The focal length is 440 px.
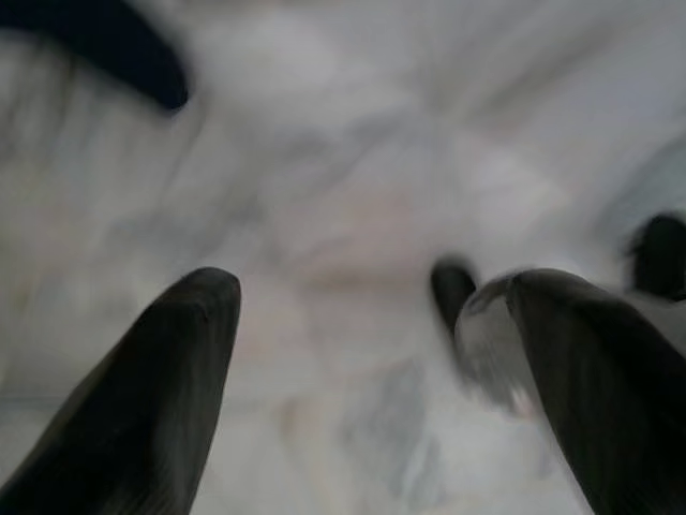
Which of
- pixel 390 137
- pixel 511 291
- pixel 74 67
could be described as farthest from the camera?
pixel 74 67

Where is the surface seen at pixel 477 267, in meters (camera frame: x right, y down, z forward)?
(0.182, 0.014, 0.606)

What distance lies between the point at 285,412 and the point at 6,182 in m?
0.70

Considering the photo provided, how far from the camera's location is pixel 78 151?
81.4 centimetres

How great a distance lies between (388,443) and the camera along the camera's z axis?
64.7 centimetres

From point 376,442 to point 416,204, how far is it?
358 mm

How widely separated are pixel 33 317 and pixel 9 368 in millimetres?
118

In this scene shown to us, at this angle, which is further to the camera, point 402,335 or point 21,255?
point 21,255

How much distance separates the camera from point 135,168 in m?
0.79

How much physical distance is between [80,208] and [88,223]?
0.03 metres

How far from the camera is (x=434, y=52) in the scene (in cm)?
58.8

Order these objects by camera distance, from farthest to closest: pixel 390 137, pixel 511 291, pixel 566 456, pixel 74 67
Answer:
pixel 74 67
pixel 390 137
pixel 511 291
pixel 566 456

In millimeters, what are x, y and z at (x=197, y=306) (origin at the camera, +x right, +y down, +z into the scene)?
(-26, 8, 75)

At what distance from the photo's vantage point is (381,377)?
0.64 metres

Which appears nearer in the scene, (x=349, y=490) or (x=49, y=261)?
(x=349, y=490)

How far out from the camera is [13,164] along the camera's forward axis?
830 millimetres

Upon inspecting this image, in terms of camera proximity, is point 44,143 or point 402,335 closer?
point 402,335

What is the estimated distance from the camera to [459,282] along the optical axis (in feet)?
1.96

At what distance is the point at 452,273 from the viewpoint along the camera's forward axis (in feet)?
1.98

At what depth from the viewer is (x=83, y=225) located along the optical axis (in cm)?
81.6

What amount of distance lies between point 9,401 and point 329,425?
2.205 ft

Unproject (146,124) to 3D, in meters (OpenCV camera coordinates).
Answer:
(-0.365, -0.241, 0.783)

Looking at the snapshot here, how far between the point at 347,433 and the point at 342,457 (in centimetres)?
4.0
